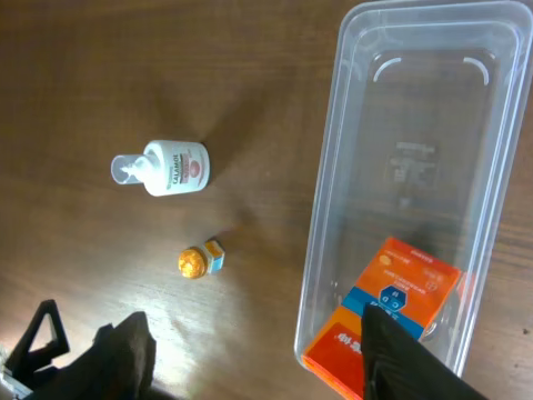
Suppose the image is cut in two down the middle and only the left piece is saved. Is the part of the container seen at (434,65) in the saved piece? no
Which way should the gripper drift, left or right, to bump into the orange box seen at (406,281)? right
